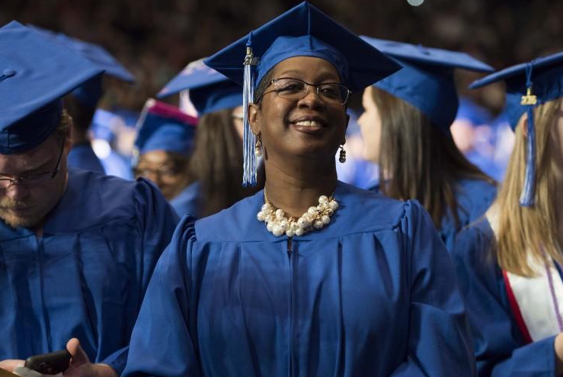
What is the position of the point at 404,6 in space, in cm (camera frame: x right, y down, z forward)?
(178, -263, 1361)

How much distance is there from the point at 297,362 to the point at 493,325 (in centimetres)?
90

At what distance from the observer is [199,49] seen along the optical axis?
1211 centimetres

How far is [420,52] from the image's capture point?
11.8 feet

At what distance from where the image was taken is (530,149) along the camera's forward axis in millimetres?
2935

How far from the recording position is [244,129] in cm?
237

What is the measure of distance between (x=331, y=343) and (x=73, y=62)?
1.10m

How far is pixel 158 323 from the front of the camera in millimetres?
2181

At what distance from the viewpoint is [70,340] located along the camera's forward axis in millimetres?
2389

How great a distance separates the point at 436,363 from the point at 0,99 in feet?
4.25

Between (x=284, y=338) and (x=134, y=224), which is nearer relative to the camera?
(x=284, y=338)

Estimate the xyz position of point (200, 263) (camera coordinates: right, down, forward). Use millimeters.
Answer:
(-189, 176, 2232)

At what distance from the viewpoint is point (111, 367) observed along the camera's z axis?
8.19 feet

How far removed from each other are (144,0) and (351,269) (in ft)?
37.3

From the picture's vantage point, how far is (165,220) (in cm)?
277

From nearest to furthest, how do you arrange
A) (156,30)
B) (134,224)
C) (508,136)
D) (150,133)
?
(134,224) → (150,133) → (508,136) → (156,30)

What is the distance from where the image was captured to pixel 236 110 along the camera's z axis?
374 centimetres

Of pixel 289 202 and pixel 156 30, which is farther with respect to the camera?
pixel 156 30

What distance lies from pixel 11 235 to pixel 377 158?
1.38 m

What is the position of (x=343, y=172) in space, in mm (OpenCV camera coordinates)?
(517, -136, 7821)

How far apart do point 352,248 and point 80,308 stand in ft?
2.70

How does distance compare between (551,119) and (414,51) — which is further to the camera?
(414,51)

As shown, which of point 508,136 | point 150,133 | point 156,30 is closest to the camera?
point 150,133
